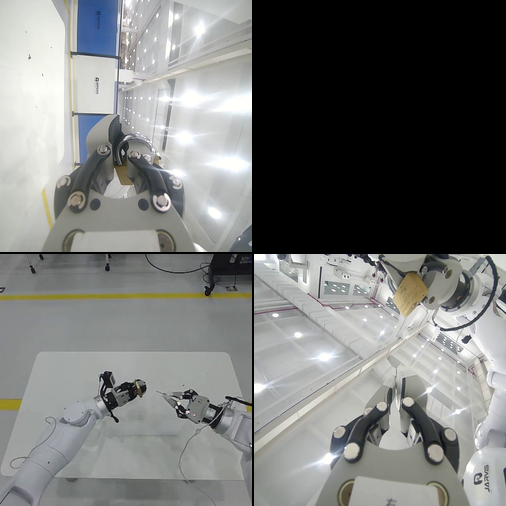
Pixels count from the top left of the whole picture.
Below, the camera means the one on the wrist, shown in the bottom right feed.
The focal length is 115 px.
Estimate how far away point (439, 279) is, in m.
0.142
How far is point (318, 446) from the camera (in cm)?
181.5
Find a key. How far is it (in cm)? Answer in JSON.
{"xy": [396, 384], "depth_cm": 11.7}
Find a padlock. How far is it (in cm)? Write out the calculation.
Position in the image: (409, 294)
Opposite edges: (397, 307), (421, 279)
Apparent size = √((421 - 397)² + (307 - 279)²) = 37 px
Real size ≈ 4.1 cm
Distance = focal length · real size / apparent size = 115 · 4.1 / 37 = 12.7 cm
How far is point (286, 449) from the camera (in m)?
1.618
